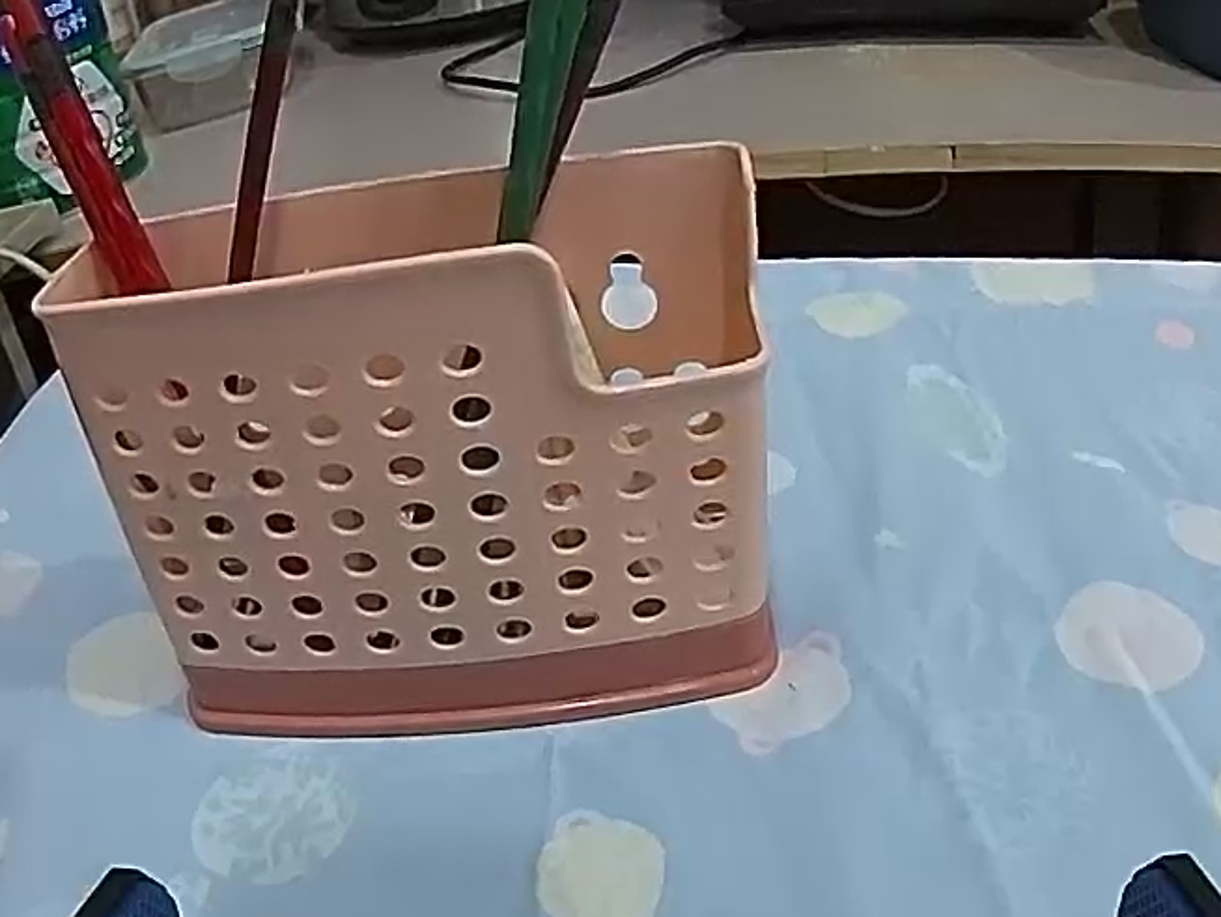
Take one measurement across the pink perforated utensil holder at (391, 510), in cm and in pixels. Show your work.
Real size ≈ 15.7 cm
Edges: (387, 182), (448, 729)
Size in pixels = √((448 - 387)² + (729 - 182)²) = 550 px
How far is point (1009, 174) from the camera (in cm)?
64.1
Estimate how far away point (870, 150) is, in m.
0.60
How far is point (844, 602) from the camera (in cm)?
35.9
